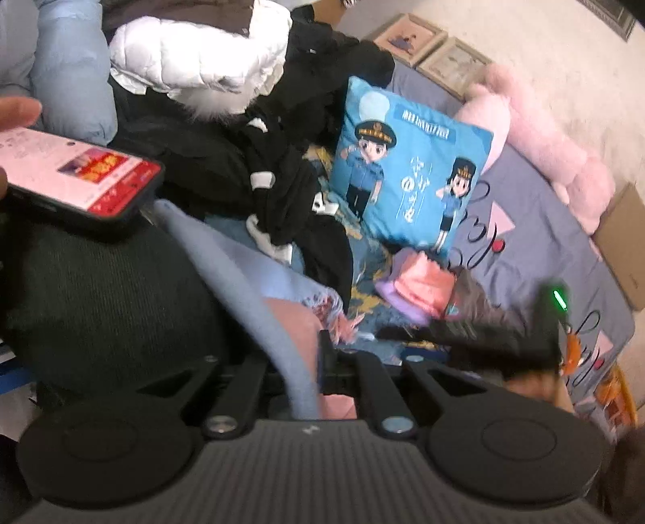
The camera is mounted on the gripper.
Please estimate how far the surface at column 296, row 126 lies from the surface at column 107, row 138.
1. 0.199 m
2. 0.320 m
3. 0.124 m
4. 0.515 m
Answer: 4
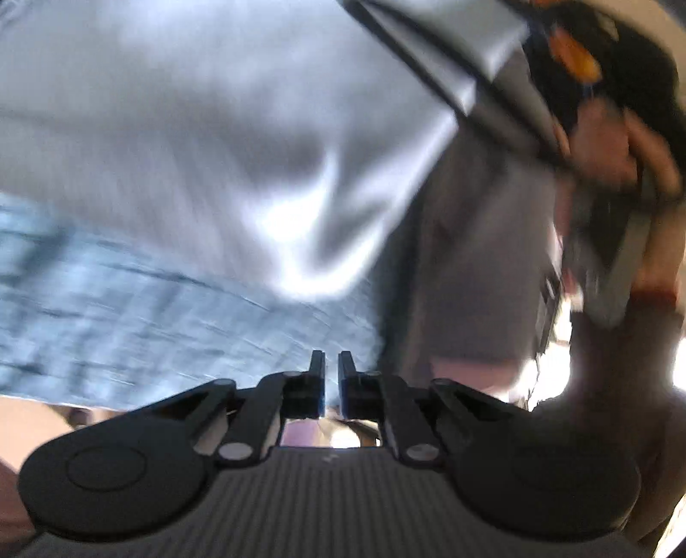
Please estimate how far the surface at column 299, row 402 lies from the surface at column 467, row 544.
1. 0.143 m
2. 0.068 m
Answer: 2
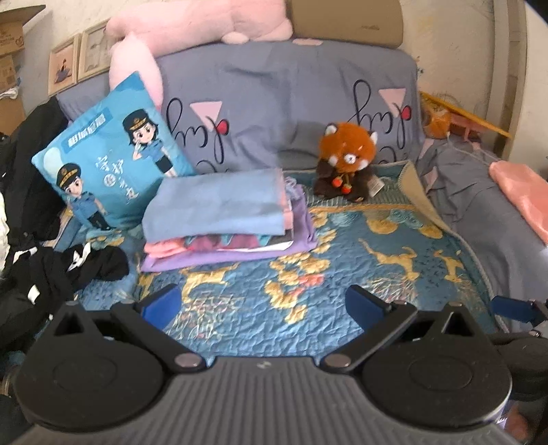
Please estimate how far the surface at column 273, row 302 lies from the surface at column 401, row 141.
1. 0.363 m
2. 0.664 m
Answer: 2
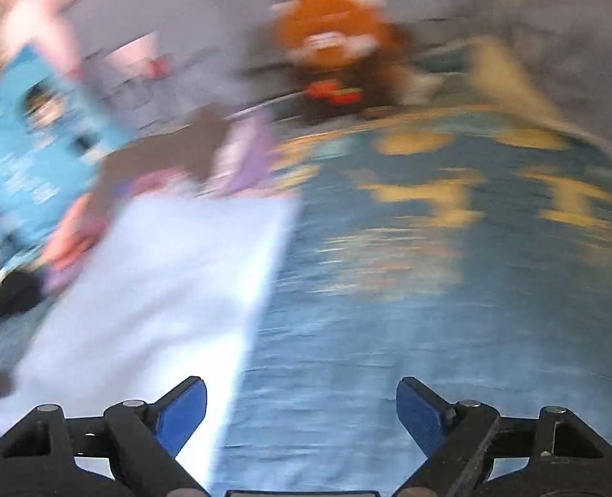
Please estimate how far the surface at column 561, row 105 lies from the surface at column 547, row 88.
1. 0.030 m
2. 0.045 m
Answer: 2
